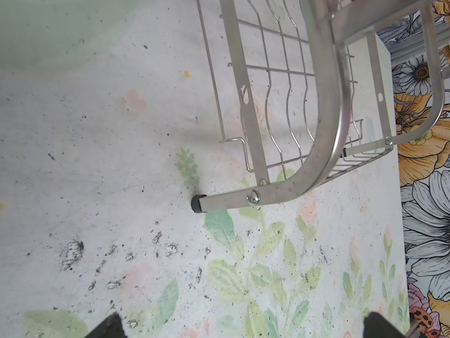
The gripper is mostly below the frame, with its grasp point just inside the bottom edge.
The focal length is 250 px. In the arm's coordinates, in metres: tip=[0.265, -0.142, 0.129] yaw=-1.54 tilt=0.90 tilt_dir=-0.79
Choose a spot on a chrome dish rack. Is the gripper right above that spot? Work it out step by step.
Chrome dish rack: at (317, 24)
Spot straight below the gripper: (132, 272)
Gap right in the picture ≈ 0.028 m
Gap up in the picture ≈ 0.120 m
Picture right, in the arm's axes = (cos(yaw), sin(yaw)) = (cos(-1.54), sin(-1.54)) = (0.031, -1.000)
Picture up, in the arm's axes = (-sin(yaw), cos(yaw)) = (1.000, 0.031)
Move = gap right * picture right + gap up * picture up = 0.028 * (0.031, -1.000) + 0.120 * (1.000, 0.031) = (0.121, -0.024) m
Goal = tip + move = (0.265, -0.142) + (0.121, -0.024) = (0.386, -0.166) m
Distance to move = sqrt(0.121^2 + (-0.024)^2) = 0.123 m
Lined up (within 0.02 m)? 0.123 >= 0.02, so no
